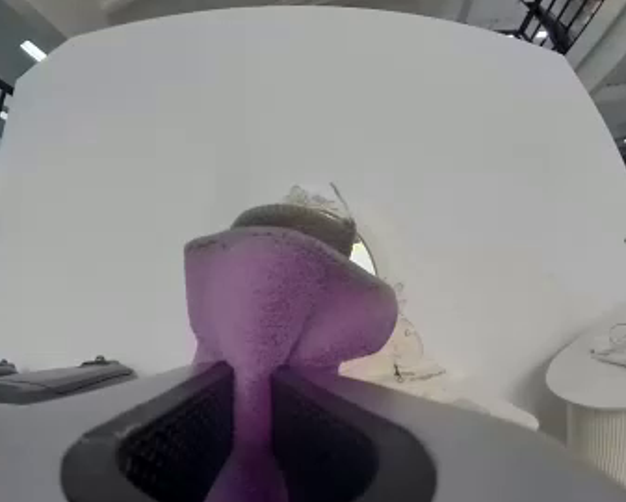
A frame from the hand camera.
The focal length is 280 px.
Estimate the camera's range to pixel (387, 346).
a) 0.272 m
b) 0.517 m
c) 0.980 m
c
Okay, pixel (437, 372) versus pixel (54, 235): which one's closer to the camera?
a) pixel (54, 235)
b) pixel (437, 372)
b
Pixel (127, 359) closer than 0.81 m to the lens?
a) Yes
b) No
b
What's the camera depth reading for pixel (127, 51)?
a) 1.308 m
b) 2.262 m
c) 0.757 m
a
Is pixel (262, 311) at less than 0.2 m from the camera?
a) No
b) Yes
b
